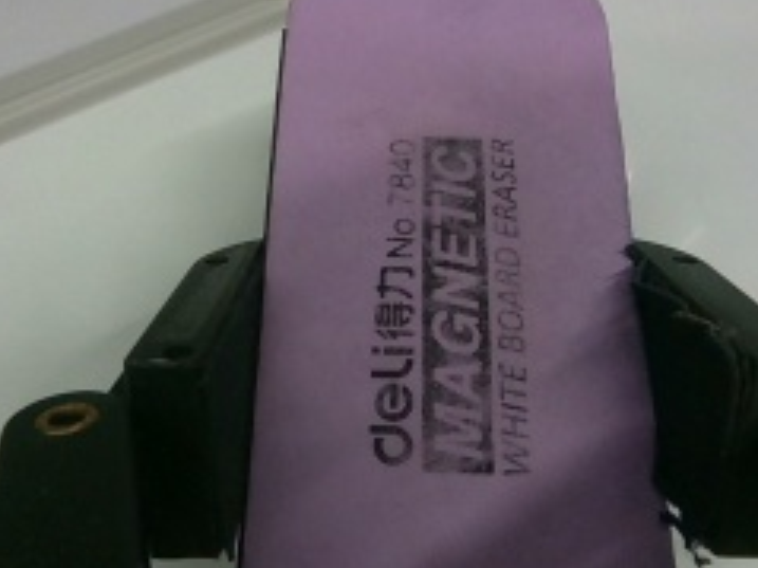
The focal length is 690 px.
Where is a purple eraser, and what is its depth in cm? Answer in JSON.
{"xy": [455, 528], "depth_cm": 7.5}
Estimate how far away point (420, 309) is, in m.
0.084
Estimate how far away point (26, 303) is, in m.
0.145
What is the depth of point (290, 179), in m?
0.091
